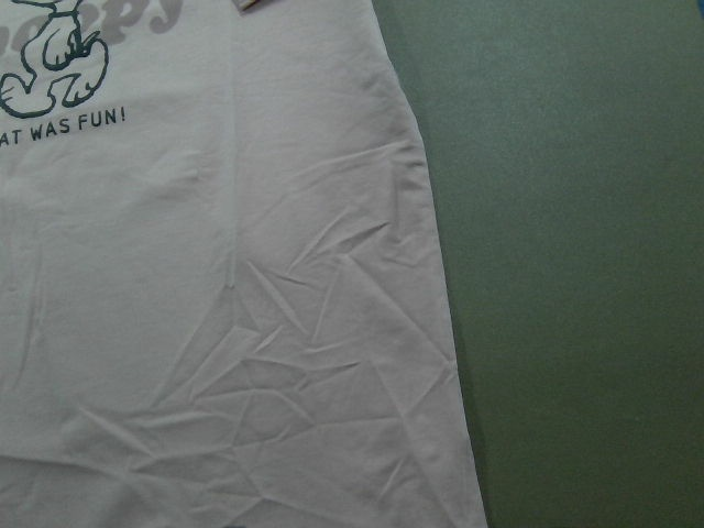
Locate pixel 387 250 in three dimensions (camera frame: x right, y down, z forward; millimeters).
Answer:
(18, -6, 268)

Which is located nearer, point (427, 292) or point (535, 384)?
point (535, 384)

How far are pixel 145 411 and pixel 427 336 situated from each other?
0.15 metres

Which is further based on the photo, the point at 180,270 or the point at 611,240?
the point at 180,270

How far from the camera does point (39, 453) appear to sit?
27.1cm

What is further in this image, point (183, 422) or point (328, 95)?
point (328, 95)

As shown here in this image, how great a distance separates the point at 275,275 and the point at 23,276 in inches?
6.30

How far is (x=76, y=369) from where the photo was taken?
11.10 inches

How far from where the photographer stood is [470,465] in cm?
22.9

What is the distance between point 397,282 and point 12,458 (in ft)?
0.75

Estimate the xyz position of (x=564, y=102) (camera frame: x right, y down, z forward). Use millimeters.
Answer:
(113, -86, 273)

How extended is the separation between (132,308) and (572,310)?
0.764ft

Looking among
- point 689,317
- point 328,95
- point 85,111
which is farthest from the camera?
point 85,111

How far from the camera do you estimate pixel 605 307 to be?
0.24m

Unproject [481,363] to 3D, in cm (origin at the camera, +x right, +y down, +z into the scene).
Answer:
(6.1, 4.8, 24.2)

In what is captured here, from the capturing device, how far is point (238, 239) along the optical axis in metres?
0.29

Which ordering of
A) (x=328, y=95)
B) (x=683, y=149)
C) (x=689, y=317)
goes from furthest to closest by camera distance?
(x=328, y=95) → (x=683, y=149) → (x=689, y=317)

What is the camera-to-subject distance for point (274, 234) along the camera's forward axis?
283mm

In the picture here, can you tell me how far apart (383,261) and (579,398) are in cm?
11.3

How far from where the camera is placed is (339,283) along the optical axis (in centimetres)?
26.8

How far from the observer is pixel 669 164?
25.2cm

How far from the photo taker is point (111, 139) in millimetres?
325
